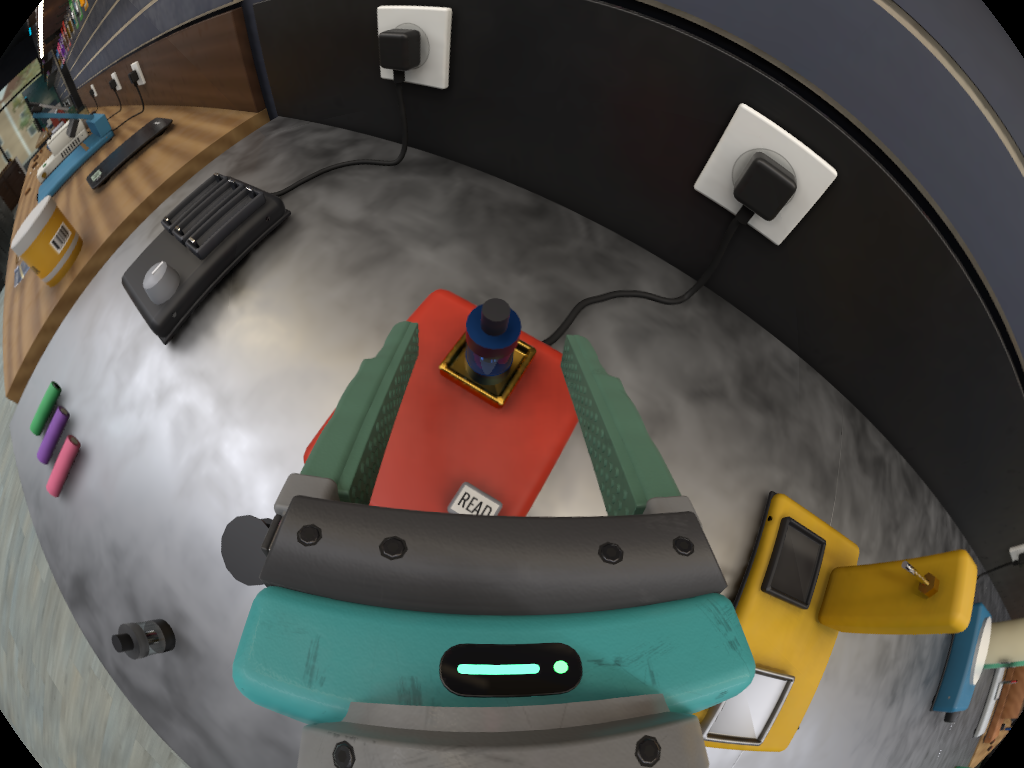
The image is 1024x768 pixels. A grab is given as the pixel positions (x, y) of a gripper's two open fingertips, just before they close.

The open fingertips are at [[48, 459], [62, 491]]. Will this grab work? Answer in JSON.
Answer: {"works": false, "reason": "blocked"}

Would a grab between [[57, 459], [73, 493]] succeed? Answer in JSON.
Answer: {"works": true}

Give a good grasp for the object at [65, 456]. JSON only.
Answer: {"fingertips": [[54, 503], [82, 431]]}

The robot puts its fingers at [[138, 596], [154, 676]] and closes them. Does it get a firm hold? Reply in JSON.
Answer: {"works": true}

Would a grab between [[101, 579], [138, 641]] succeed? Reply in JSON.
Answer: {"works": false, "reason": "finger_hits_object"}

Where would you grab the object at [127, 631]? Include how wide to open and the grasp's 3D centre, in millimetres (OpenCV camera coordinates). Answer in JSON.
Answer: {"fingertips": [[129, 620], [165, 654]], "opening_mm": 42, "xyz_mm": [-247, 171, 112]}

